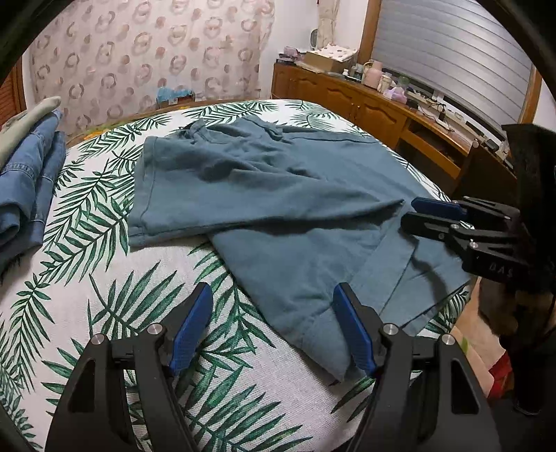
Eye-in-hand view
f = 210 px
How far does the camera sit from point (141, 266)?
About 12.5 cm.
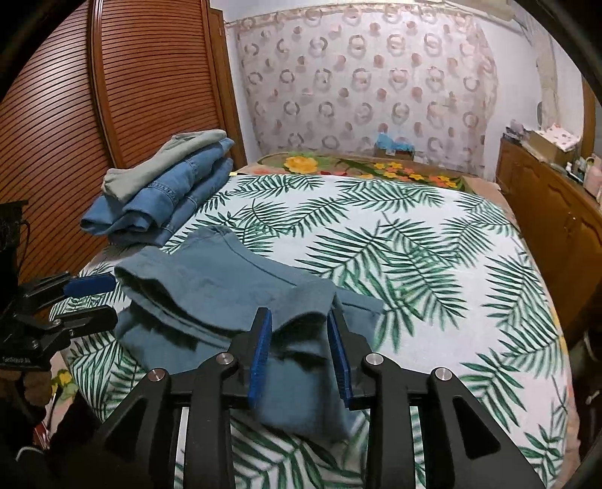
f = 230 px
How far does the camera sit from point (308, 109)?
About 174.9 cm.
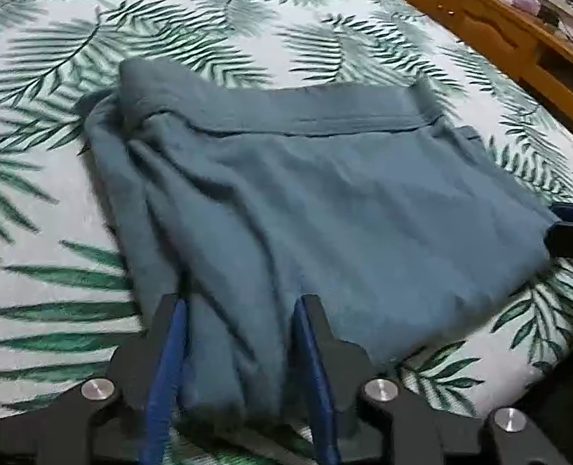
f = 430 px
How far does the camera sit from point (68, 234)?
About 14.3 cm.
